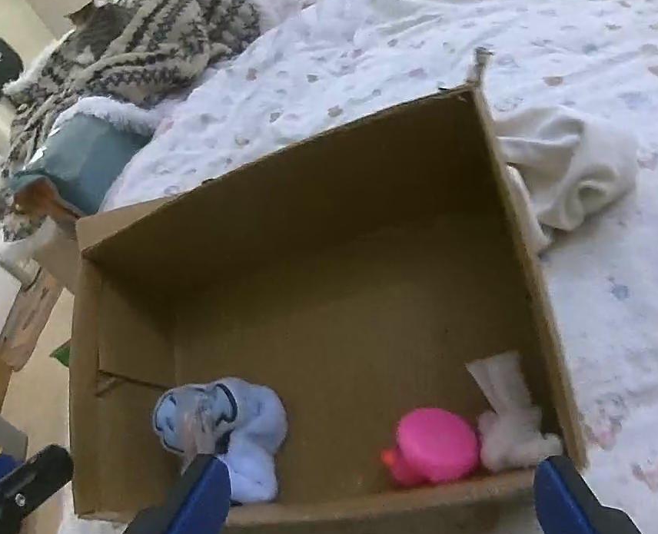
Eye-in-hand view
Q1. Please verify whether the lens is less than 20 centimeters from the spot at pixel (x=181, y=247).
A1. no

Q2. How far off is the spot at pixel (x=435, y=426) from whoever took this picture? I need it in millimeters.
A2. approx. 231 millimeters

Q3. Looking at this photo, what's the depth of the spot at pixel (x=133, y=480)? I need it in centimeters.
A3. approx. 28.3 centimeters

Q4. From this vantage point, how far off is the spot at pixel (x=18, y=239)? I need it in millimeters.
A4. approx. 858 millimeters

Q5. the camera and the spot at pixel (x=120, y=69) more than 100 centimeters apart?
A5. no

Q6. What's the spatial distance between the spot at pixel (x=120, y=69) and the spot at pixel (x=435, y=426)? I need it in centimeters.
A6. approx. 77.2 centimeters

